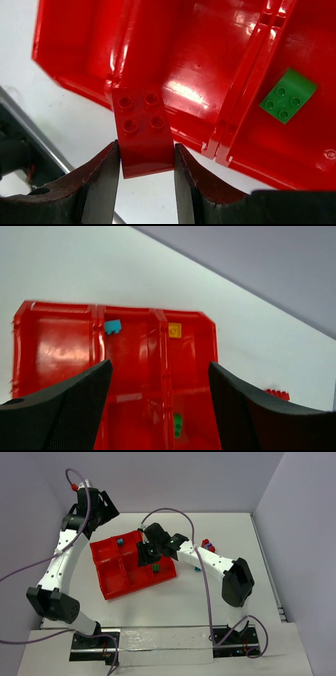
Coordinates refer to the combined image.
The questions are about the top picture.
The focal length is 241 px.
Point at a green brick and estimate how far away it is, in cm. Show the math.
Position in the image: (288, 95)
Endpoints: (272, 115), (304, 77)
Span in pixels = sqrt((304 - 272)^2 + (115 - 77)^2) = 50 px
Real span ≈ 4.6 cm
Distance = focal length * real span / span in pixels = 241 * 4.6 / 50 = 22.2 cm
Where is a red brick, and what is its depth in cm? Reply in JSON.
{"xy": [141, 132], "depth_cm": 14.5}
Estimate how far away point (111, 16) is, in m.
0.318
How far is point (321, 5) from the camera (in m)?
0.176
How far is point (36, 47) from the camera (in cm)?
28.0
